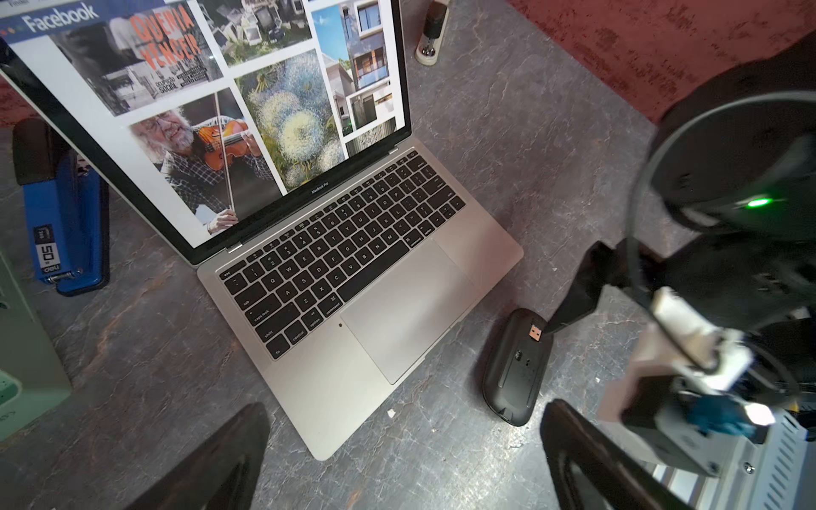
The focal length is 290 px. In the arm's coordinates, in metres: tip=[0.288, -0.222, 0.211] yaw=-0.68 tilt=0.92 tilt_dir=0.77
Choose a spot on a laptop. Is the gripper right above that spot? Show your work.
Laptop: at (398, 304)
Where the gripper would land: (371, 403)
Gap right in the picture ≈ 0.024 m
Gap up in the picture ≈ 0.090 m
Picture right, in the arm's axes = (cos(yaw), sin(yaw)) = (cos(-0.68), sin(-0.68)) = (0.778, -0.629)
Picture up, in the arm's axes = (-sin(yaw), cos(yaw)) = (0.629, 0.778)
Move = gap right × picture right + gap up × picture up = 0.024 × (0.778, -0.629) + 0.090 × (0.629, 0.778) = (0.075, 0.055) m
Goal = tip + move = (0.288, -0.222) + (0.075, 0.055) = (0.363, -0.167) m
Length of the move = √(0.075² + 0.055²) = 0.093 m
Lined up (within 0.02 m)? 0.093 ≥ 0.02, so no
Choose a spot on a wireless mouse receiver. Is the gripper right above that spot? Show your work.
Wireless mouse receiver: at (535, 331)
Where the gripper would land: (371, 403)
Gap right in the picture ≈ 0.171 m
Gap up in the picture ≈ 0.065 m
Picture right, in the arm's axes = (cos(yaw), sin(yaw)) = (cos(-0.68), sin(-0.68)) = (0.778, -0.629)
Picture up, in the arm's axes = (-sin(yaw), cos(yaw)) = (0.629, 0.778)
Move = gap right × picture right + gap up × picture up = 0.171 × (0.778, -0.629) + 0.065 × (0.629, 0.778) = (0.174, -0.057) m
Goal = tip + move = (0.288, -0.222) + (0.174, -0.057) = (0.462, -0.279) m
Length of the move = √(0.174² + (-0.057)²) = 0.183 m
Lined up (within 0.02 m)? 0.183 ≥ 0.02, so no
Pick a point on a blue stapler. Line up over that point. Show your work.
Blue stapler: at (66, 220)
Where the gripper would land: (371, 403)
Gap right in the picture ≈ -0.282 m
Gap up in the picture ≈ 0.139 m
Picture right, in the arm's axes = (cos(yaw), sin(yaw)) = (cos(-0.68), sin(-0.68)) = (0.778, -0.629)
Picture up, in the arm's axes = (-sin(yaw), cos(yaw)) = (0.629, 0.778)
Move = gap right × picture right + gap up × picture up = -0.282 × (0.778, -0.629) + 0.139 × (0.629, 0.778) = (-0.132, 0.286) m
Goal = tip + move = (0.288, -0.222) + (-0.132, 0.286) = (0.156, 0.064) m
Length of the move = √((-0.132)² + 0.286²) = 0.315 m
Lined up before the move (within 0.02 m)? 0.315 ≥ 0.02, so no
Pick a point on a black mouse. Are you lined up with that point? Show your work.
Black mouse: at (517, 370)
Where the gripper would land: (371, 403)
Gap right in the picture ≈ 0.142 m
Gap up in the picture ≈ 0.028 m
Picture right, in the arm's axes = (cos(yaw), sin(yaw)) = (cos(-0.68), sin(-0.68)) = (0.778, -0.629)
Picture up, in the arm's axes = (-sin(yaw), cos(yaw)) = (0.629, 0.778)
Move = gap right × picture right + gap up × picture up = 0.142 × (0.778, -0.629) + 0.028 × (0.629, 0.778) = (0.128, -0.068) m
Goal = tip + move = (0.288, -0.222) + (0.128, -0.068) = (0.416, -0.290) m
Length of the move = √(0.128² + (-0.068)²) = 0.145 m
Lined up (within 0.02 m)? 0.145 ≥ 0.02, so no
